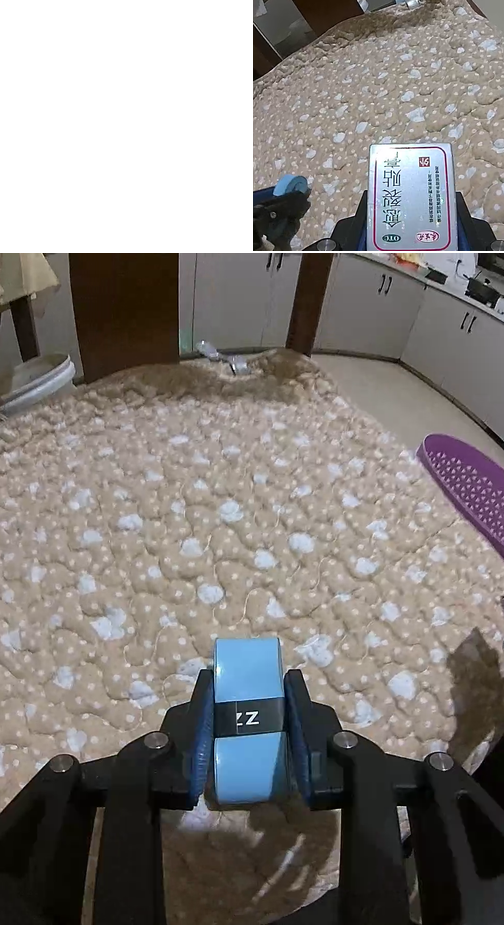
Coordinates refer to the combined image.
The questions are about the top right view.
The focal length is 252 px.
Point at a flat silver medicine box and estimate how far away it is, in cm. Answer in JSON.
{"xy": [411, 202], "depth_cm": 9.4}
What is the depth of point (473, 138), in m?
0.177
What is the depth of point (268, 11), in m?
1.352
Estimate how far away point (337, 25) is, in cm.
38.0
